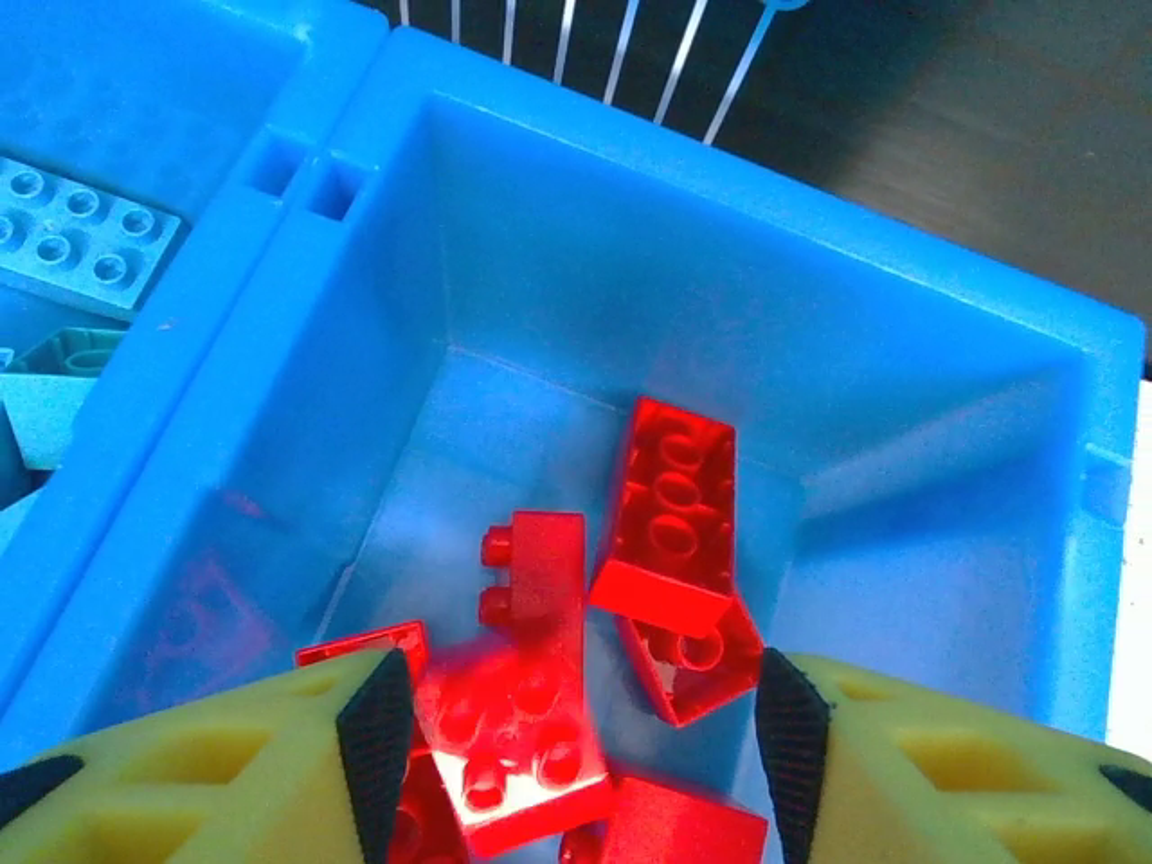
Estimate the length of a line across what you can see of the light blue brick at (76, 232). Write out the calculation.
Actual size ~ 3.3 cm
Edges: (54, 297), (92, 188)
Apparent size = sqrt((92 - 54)**2 + (297 - 188)**2) = 115 px
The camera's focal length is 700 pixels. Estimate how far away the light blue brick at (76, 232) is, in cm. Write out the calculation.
Distance = focal length * actual size / apparent size = 700 * 3.3 / 115 = 20.1 cm
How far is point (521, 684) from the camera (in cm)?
15.9
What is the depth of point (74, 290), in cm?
19.6
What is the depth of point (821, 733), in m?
0.071
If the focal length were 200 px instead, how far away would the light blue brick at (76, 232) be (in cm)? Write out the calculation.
Distance = focal length * actual size / apparent size = 200 * 3.3 / 115 = 5.7 cm
